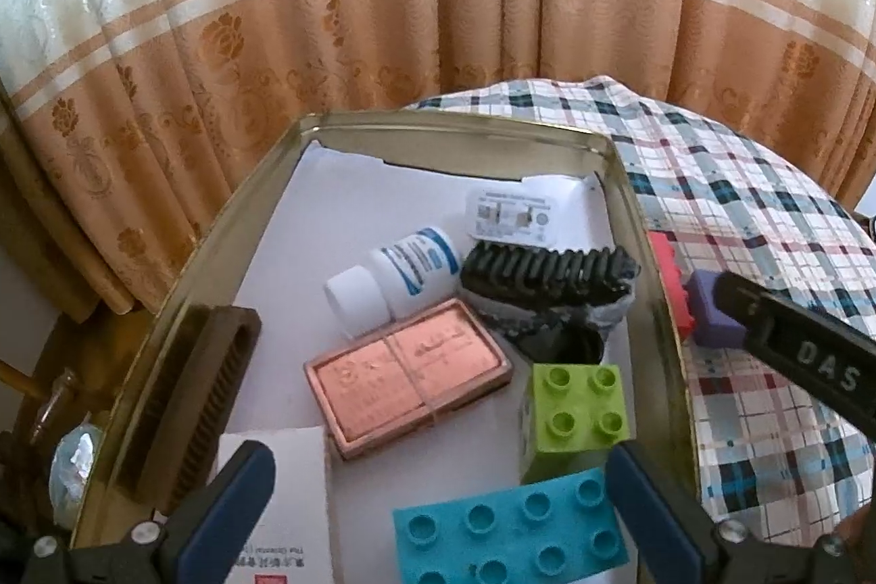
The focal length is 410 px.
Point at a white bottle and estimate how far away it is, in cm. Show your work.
Pixel: (407, 276)
Edges: (331, 309), (459, 252)
Size in the image = √((459 − 331)² + (309 − 252)²) = 140 px
Real size ≈ 5.8 cm
Depth = focal length × real size ÷ size in the image = 410 × 5.8 ÷ 140 = 17.0 cm
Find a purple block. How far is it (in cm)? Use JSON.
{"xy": [714, 331], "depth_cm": 17.6}
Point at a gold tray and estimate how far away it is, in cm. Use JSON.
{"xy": [501, 148], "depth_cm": 23.8}
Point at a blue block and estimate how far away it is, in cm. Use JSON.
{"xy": [542, 535], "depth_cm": 9.8}
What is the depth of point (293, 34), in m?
0.473
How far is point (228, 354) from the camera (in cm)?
15.7
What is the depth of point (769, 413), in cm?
16.1
